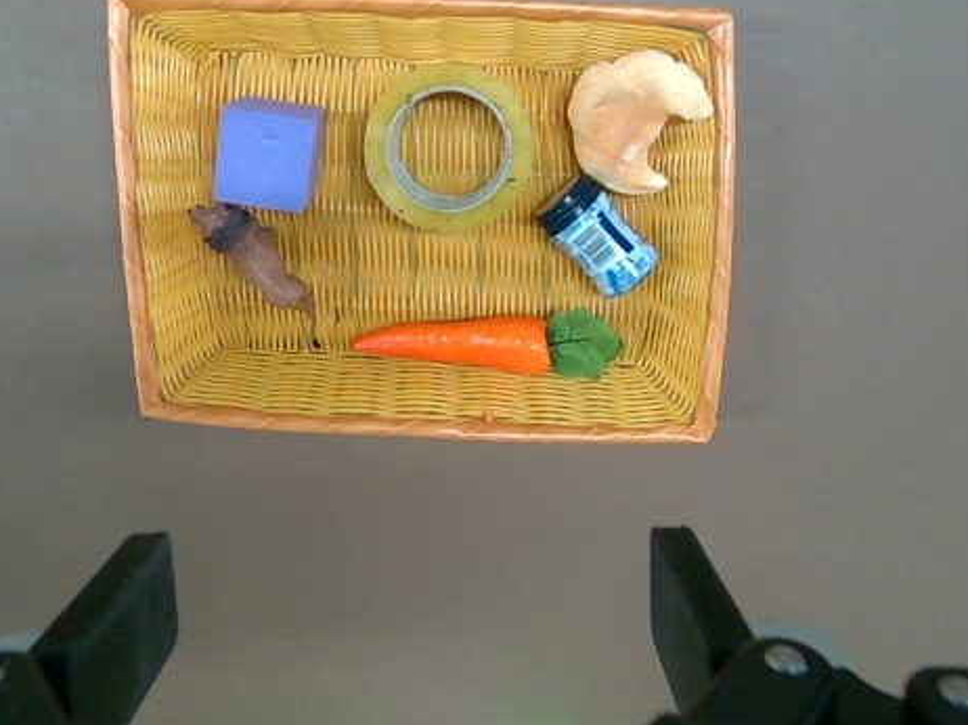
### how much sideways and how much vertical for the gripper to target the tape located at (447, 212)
1 millimeter to the right, then 38 millimeters up

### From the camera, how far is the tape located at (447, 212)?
539 millimeters

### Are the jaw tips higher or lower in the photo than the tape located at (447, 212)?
lower

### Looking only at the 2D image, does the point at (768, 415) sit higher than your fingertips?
yes

